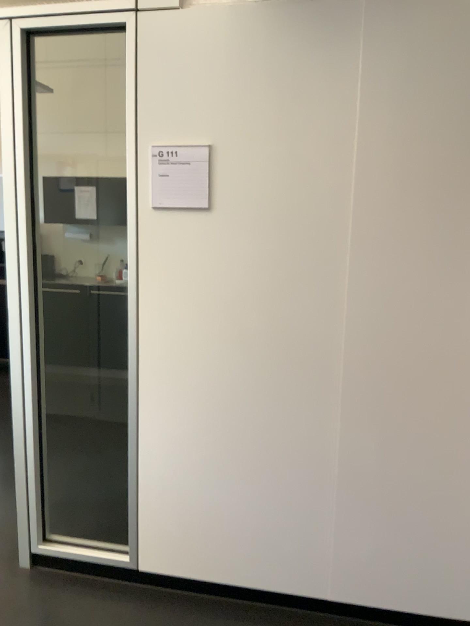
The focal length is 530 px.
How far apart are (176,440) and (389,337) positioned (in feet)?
2.84

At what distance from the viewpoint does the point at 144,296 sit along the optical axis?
75.7 inches

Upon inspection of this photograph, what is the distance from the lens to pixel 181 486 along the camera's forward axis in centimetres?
201

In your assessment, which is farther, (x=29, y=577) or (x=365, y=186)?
(x=29, y=577)

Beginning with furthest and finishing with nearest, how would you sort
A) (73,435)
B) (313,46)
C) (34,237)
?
(73,435)
(34,237)
(313,46)

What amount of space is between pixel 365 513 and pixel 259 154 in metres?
1.31

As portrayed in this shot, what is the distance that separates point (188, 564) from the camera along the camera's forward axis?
2.06 metres

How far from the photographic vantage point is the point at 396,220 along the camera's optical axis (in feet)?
5.64

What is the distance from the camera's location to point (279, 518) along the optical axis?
6.40 ft

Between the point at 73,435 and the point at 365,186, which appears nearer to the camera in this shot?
the point at 365,186

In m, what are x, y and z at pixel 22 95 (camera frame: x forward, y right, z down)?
(1.92, -0.78, -0.79)

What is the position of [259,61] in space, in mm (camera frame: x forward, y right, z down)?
(1724, 77, -817)

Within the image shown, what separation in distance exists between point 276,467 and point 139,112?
4.42ft

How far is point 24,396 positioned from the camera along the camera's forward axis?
2.10 meters

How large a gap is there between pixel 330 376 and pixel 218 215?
685mm

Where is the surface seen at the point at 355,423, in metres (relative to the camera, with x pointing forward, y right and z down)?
(1.84, 0.41, 0.39)

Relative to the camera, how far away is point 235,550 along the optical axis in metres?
2.01

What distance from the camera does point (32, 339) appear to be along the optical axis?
2.08 meters

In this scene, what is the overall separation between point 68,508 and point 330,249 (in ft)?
6.30

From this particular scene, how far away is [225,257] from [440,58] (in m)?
0.92

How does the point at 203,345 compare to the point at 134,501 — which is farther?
the point at 134,501

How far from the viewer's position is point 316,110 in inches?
67.5

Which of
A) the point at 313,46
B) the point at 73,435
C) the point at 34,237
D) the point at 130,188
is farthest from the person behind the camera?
the point at 73,435
